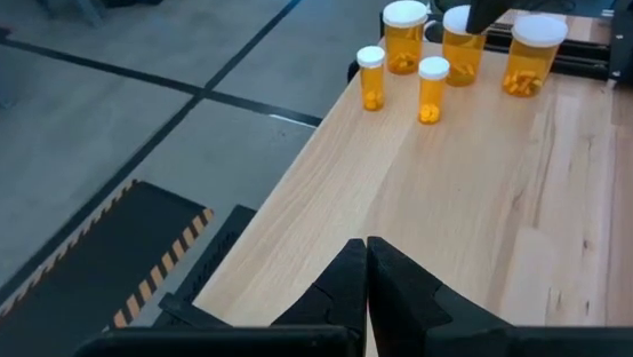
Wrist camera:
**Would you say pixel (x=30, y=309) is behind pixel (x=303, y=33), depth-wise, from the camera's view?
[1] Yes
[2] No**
2

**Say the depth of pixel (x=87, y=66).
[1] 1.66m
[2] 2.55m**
2

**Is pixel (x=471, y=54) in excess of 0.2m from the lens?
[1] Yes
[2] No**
1

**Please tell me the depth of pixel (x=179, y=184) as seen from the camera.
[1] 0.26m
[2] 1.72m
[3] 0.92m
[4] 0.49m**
2

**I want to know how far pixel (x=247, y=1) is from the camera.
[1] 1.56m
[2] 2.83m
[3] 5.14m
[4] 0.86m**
2

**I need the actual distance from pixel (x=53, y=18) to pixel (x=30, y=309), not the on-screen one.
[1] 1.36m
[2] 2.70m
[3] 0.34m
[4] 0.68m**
2

